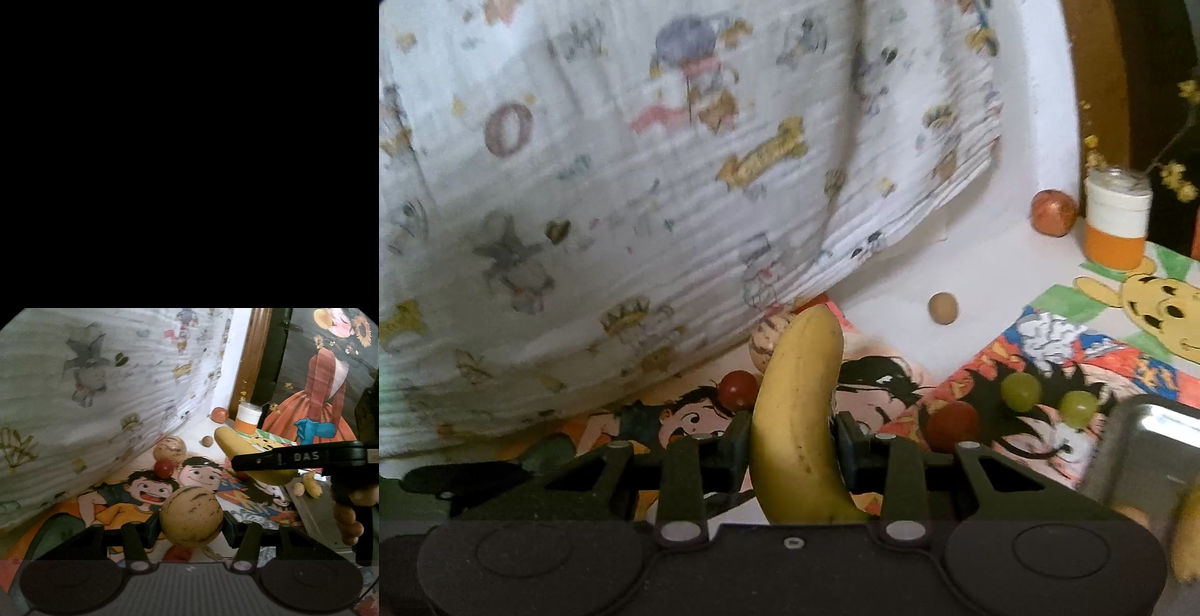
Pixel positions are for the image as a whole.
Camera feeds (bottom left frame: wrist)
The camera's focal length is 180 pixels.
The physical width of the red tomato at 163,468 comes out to 3.0cm.
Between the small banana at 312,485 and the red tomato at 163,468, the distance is 30.3cm.
